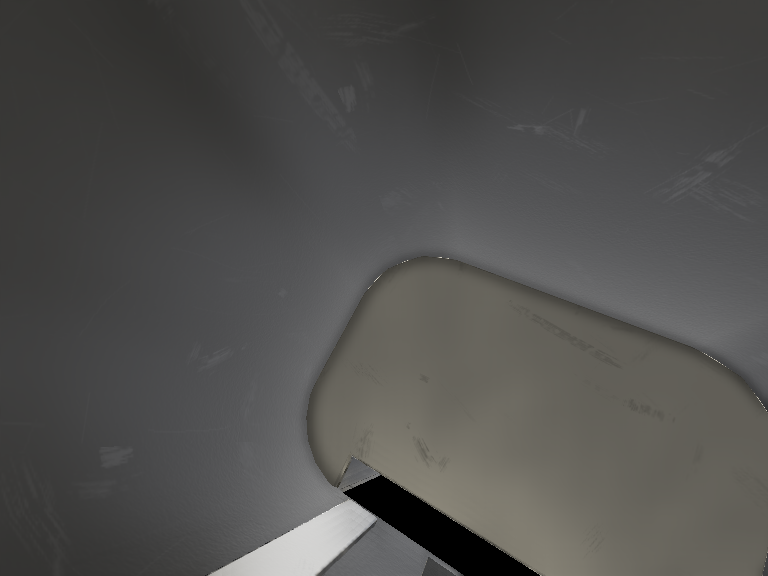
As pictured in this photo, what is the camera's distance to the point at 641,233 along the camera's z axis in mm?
84

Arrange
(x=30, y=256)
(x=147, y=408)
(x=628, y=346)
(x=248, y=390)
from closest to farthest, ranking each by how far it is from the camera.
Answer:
(x=30, y=256), (x=147, y=408), (x=248, y=390), (x=628, y=346)

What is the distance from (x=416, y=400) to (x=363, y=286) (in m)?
0.047

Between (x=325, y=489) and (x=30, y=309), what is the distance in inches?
3.83

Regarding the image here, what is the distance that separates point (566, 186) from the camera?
0.270 feet

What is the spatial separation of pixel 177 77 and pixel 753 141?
0.285 feet

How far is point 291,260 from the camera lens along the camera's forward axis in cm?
9.9

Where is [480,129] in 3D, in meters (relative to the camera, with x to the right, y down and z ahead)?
(0.021, -0.034, 0.079)

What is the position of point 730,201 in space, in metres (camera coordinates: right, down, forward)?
(0.061, -0.015, 0.066)

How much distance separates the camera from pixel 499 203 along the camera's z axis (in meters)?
0.100

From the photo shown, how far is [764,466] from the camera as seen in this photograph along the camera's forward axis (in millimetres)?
105

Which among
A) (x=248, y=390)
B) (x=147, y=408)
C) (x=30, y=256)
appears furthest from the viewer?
(x=248, y=390)

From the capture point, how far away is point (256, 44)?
6.3cm

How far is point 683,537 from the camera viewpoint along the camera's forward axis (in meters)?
0.103

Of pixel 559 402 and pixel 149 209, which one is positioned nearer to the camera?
pixel 149 209

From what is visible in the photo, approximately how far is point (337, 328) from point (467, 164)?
7.7cm

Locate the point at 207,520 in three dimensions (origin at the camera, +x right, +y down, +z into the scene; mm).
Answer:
(-33, 43, 70)

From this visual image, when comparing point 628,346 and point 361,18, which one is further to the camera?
point 628,346

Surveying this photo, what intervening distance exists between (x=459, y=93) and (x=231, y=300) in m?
0.066

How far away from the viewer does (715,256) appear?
0.080 metres

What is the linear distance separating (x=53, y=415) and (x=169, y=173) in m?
0.040

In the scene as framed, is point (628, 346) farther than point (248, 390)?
Yes

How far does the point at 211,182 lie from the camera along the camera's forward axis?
6.9cm
